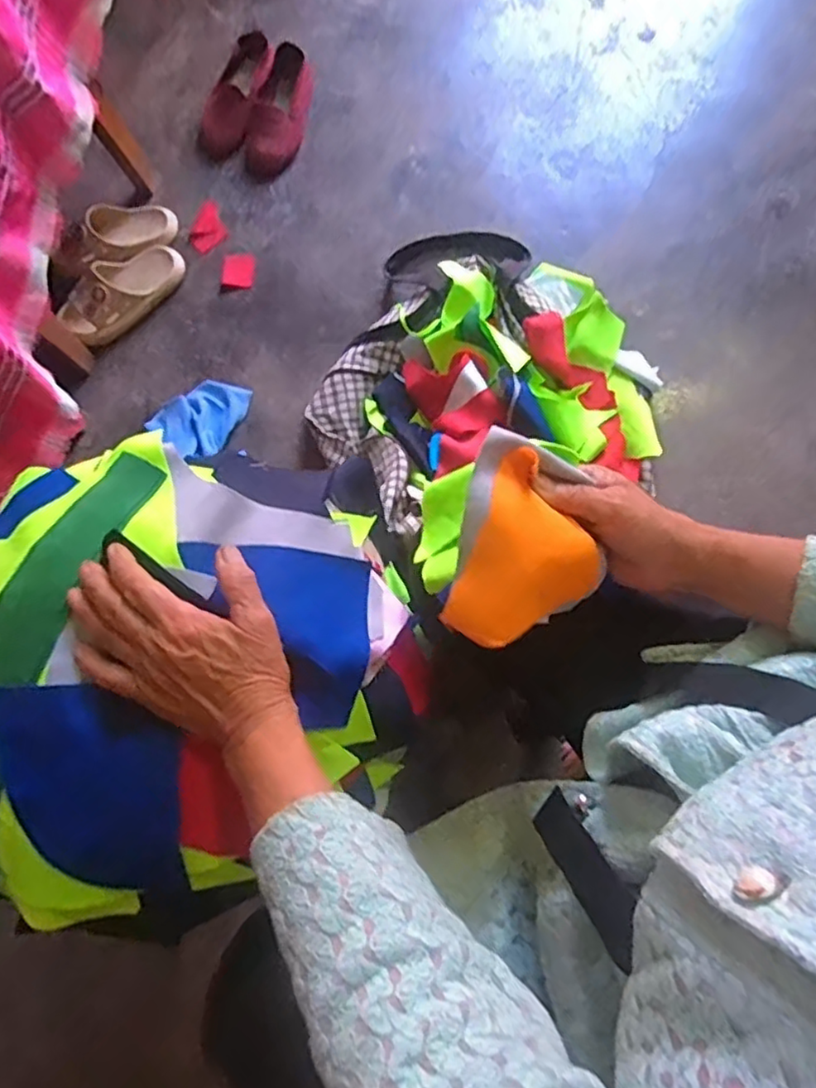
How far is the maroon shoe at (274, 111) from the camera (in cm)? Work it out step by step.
Edges: (297, 46), (259, 181)
Actual span across the line of sight ≈ 23.7 cm
Span in pixels = √((297 − 259)² + (181 − 46)²) = 140 px
Focal length ≈ 650 px
Depth = focal length × actual span ÷ span in pixels = 650 × 23.7 ÷ 140 = 110.0 cm
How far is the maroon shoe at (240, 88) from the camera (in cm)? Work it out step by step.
Edges: (258, 30), (210, 159)
Actual span across the line of sight ≈ 23.6 cm
Span in pixels = √((258 − 210)² + (159 − 30)²) = 138 px
Depth = focal length × actual span ÷ span in pixels = 650 × 23.6 ÷ 138 = 111.2 cm
